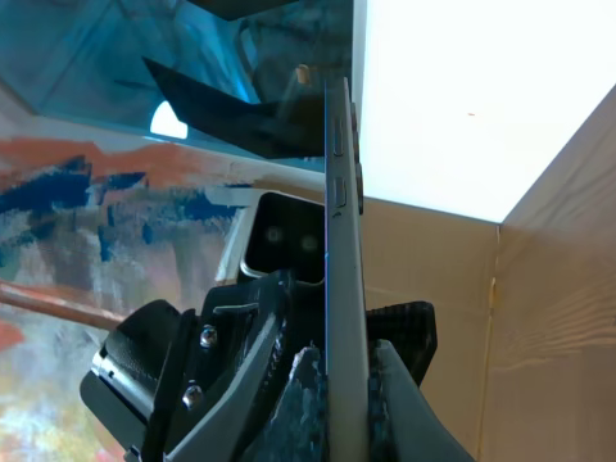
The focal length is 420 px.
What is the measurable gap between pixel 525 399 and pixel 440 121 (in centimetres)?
46.6

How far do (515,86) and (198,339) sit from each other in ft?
1.96

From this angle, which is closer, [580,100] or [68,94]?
[580,100]

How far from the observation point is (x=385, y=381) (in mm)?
74

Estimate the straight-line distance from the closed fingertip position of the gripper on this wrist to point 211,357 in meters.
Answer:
0.09

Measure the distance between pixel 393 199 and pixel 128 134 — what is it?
0.70 m

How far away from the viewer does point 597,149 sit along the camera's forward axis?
0.55 m

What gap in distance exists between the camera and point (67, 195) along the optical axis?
105.9 cm

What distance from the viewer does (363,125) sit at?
2.548 feet

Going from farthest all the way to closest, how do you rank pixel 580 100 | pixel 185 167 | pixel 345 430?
pixel 185 167 → pixel 580 100 → pixel 345 430

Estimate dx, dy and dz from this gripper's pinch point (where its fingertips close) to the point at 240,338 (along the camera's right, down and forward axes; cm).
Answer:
(-3.2, 0.7, 6.8)

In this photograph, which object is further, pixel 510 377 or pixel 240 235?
pixel 240 235

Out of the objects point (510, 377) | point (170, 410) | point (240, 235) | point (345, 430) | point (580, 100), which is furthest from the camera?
point (240, 235)

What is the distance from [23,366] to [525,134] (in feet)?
3.57

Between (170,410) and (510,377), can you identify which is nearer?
(170,410)

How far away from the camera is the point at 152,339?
23.9cm

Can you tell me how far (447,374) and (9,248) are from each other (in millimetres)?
1033

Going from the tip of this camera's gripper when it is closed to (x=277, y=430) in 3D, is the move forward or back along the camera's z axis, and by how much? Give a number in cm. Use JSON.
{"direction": "back", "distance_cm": 3.2}

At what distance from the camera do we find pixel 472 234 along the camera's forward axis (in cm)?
94.5

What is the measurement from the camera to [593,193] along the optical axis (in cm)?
53.0

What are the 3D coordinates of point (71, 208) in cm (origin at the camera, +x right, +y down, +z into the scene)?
(-57.2, -5.5, 104.5)

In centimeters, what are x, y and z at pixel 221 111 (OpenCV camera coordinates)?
(-19.6, -27.5, 96.7)

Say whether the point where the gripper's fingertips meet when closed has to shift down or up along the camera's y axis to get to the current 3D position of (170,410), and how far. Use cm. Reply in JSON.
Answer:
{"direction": "down", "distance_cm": 3.4}

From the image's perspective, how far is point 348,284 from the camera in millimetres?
93

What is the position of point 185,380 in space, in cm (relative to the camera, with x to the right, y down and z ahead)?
(-4.8, 5.9, 16.8)

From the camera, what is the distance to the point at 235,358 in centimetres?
16.1

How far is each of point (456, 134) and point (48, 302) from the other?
0.94 m
